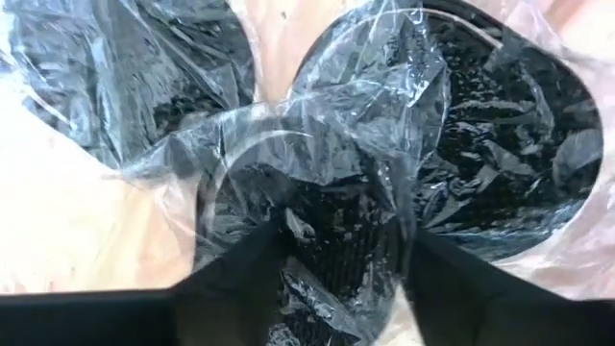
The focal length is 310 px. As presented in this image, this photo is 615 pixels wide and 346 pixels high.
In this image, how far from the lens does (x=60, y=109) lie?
113 millimetres

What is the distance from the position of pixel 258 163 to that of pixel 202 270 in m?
0.044

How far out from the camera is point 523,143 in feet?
0.330

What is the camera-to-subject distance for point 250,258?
7.5cm

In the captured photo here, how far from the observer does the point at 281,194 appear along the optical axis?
10.4 centimetres

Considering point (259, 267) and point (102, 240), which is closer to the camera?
point (259, 267)

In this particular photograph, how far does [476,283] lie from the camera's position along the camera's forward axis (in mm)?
63

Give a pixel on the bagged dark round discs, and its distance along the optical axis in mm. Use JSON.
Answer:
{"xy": [327, 226], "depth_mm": 101}

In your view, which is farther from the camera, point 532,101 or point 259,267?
point 532,101

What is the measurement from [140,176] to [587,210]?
15.3 centimetres

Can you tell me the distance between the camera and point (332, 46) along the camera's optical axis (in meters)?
0.102

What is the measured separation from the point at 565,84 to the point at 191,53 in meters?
0.122

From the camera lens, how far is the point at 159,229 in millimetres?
115

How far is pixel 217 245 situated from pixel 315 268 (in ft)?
0.119

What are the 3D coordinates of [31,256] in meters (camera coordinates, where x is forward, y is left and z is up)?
(0.117, 0.106, -0.030)

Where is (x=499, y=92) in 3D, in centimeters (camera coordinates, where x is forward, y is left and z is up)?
(9.9, -6.1, 2.7)

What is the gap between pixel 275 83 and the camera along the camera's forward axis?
10.5 cm

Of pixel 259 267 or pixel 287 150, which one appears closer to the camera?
pixel 259 267
